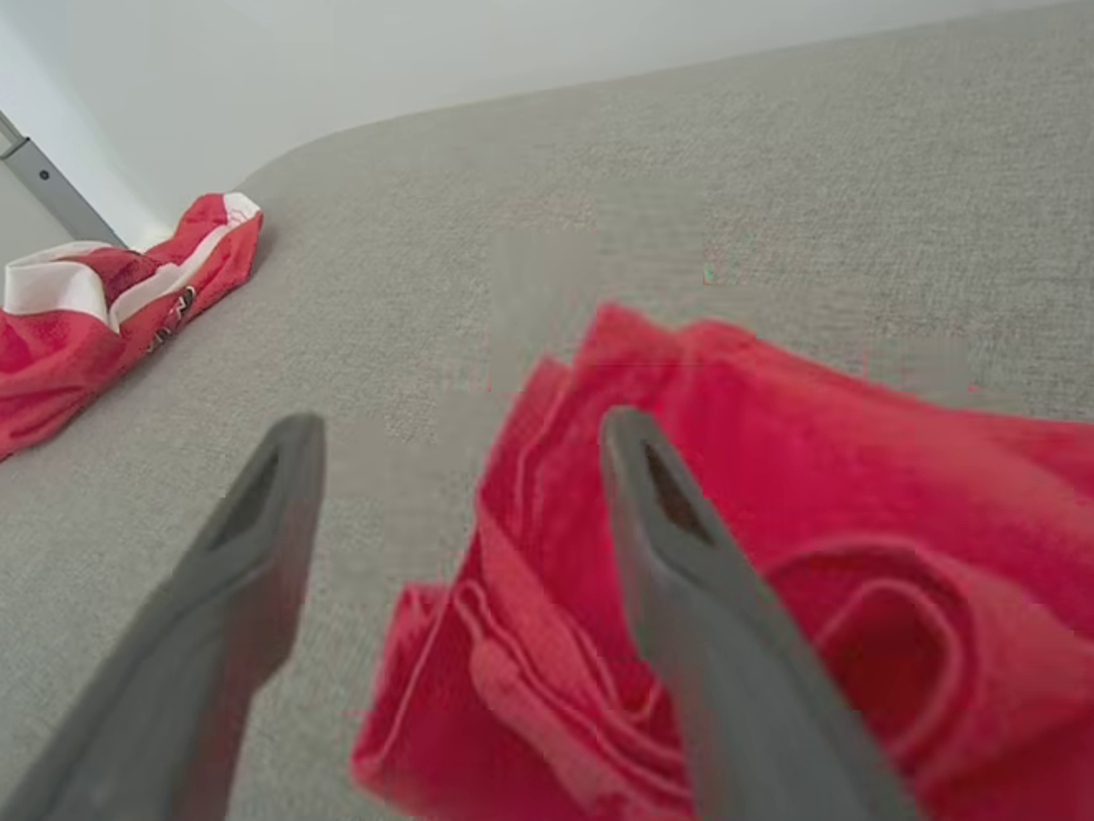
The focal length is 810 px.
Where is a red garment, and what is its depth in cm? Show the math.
Position in the image: (103, 299)
Opposite edges: (34, 255), (127, 370)
Size in pixels = sqrt((127 - 34)^2 + (370 - 255)^2) = 148 px
True size ≈ 6.4 cm
Depth = focal length * true size / size in pixels = 810 * 6.4 / 148 = 35.0 cm
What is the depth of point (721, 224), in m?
0.253
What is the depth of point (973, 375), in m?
0.175
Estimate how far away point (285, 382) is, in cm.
31.1
